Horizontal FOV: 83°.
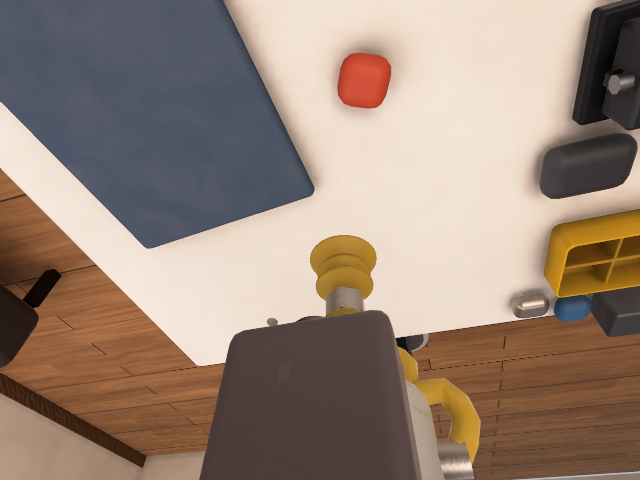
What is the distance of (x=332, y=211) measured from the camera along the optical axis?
1.451 ft

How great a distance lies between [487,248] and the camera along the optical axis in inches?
18.94

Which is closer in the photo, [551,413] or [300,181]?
[300,181]

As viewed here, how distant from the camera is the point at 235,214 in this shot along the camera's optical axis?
42.4cm

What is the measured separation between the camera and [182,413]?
261.6cm

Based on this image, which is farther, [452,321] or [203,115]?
[452,321]

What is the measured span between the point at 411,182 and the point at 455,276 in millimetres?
182

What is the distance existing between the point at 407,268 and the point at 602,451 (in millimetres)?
3818

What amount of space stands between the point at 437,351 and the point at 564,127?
185.9 cm

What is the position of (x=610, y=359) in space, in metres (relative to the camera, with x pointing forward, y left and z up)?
(2.059, -1.663, -0.684)

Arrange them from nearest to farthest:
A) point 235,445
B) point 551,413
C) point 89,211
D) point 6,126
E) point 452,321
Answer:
1. point 235,445
2. point 6,126
3. point 89,211
4. point 452,321
5. point 551,413

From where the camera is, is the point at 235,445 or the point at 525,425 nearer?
the point at 235,445

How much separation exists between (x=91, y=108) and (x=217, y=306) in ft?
1.083

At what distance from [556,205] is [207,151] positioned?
408 mm

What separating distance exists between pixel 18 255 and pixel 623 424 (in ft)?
12.913

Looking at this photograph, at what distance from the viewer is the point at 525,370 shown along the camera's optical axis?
2.152m

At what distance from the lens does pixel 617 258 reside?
444 millimetres

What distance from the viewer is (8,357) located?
4.394 feet

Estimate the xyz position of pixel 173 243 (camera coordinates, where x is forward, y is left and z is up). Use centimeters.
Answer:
(48.1, 19.6, -0.5)

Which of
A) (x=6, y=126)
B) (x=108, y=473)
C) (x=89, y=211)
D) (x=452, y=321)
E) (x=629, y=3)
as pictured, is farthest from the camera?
(x=108, y=473)

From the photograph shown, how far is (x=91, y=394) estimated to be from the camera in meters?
2.427

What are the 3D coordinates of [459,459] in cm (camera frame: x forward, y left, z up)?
(7.6, -3.0, -4.7)

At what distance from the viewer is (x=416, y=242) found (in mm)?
475
